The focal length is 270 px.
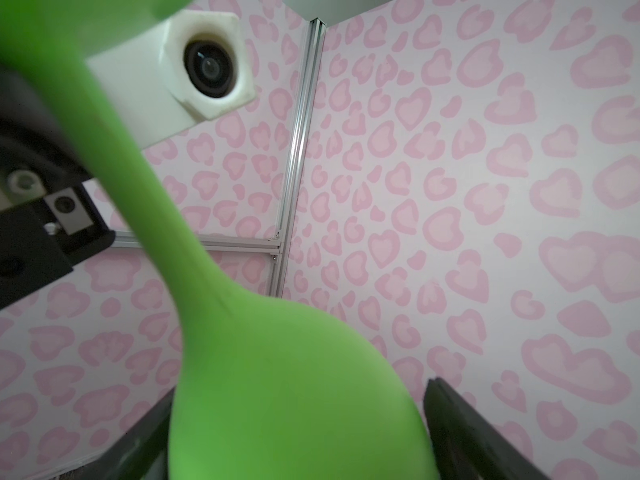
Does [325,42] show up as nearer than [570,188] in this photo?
No

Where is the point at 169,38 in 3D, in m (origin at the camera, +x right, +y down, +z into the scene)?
(-0.055, -0.069, 0.096)

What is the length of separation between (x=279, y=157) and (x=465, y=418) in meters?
0.707

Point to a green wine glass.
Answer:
[292, 374]

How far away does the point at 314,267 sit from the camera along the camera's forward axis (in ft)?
2.265

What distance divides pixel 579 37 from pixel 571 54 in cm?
2.0

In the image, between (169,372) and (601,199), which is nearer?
(601,199)

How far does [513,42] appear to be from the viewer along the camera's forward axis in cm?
43.7

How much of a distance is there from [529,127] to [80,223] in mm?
537

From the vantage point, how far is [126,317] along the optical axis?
0.535 metres

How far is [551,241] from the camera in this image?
389 millimetres

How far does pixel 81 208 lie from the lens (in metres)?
0.101

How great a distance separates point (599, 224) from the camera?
0.359 metres

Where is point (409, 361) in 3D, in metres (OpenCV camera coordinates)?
(0.165, 0.212, 0.508)

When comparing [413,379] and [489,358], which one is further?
[413,379]

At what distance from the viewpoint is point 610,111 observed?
1.186 ft

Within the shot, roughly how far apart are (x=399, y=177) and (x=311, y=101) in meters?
0.339

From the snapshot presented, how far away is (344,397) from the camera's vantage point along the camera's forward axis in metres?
0.068
